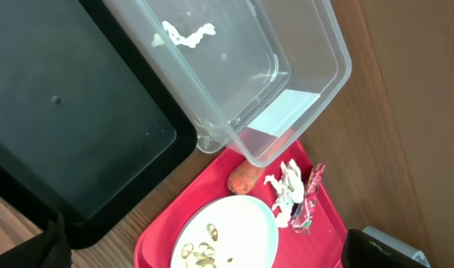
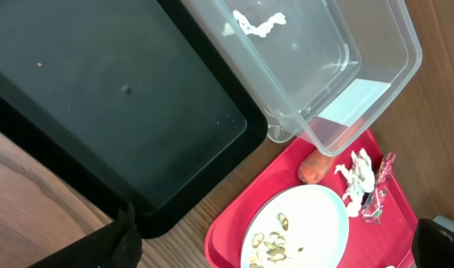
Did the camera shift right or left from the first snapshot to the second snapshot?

left

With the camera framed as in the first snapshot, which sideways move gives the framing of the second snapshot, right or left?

left

